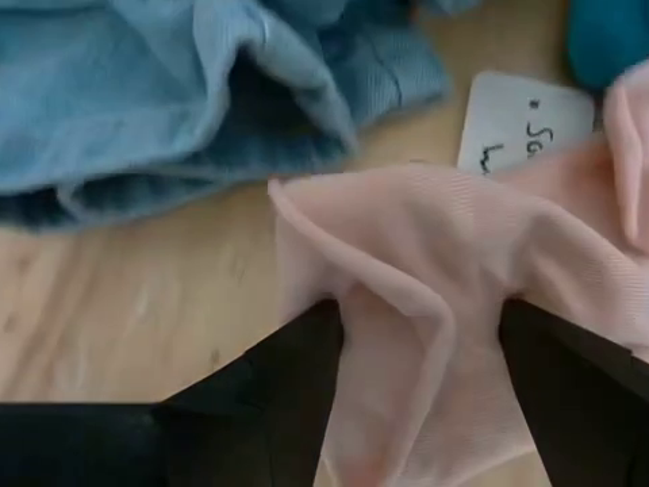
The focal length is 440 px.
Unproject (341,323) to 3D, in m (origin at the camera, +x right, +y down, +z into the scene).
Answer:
(0.004, 0.019, 0.104)

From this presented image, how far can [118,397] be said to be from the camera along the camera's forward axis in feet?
0.36

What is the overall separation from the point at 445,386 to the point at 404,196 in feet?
0.15

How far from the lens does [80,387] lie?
0.366 ft

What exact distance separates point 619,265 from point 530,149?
39 mm

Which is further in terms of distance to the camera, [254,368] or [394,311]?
[394,311]

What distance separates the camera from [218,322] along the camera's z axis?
112 mm

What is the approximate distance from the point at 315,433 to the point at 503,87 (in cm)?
10.1

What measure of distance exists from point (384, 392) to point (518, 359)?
3.3 centimetres

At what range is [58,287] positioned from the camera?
11.7cm

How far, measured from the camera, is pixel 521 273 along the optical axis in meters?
0.10

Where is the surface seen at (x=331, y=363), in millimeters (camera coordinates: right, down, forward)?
(2, 26, 96)

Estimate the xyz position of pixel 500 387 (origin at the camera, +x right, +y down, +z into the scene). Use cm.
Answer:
(4.2, 3.4, 10.0)

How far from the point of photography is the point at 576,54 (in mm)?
116

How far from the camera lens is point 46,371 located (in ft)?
0.37

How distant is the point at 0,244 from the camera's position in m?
0.12

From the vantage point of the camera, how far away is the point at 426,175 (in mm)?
97

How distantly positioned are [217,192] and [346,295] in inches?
1.75

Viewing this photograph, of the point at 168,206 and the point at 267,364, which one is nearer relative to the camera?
the point at 267,364

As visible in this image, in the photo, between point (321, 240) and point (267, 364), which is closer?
point (267, 364)

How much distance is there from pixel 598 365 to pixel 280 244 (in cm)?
7.2
